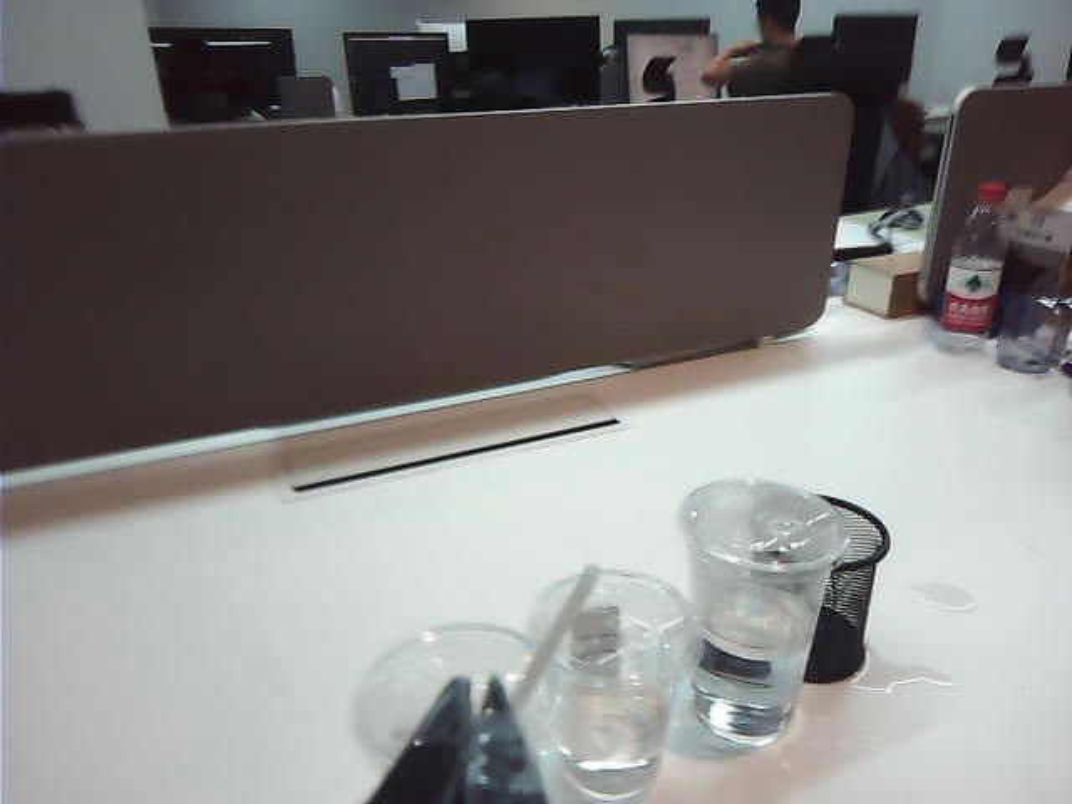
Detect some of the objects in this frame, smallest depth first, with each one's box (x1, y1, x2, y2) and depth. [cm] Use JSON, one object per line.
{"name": "clear plastic cup", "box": [355, 623, 533, 767], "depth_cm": 35.9}
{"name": "clear plastic cup", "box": [531, 571, 698, 801], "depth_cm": 39.7}
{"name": "clear plastic cup", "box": [682, 479, 849, 747], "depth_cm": 41.9}
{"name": "clear plastic lid", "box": [682, 479, 849, 573], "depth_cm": 44.5}
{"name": "black mesh pen holder", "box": [804, 496, 889, 683], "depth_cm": 51.9}
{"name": "brown desk divider", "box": [0, 95, 851, 471], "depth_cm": 76.8}
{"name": "plastic water bottle", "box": [935, 183, 1007, 352], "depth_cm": 105.8}
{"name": "small cardboard box", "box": [844, 253, 926, 318], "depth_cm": 122.9}
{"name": "black computer monitor", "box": [149, 27, 296, 122], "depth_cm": 307.1}

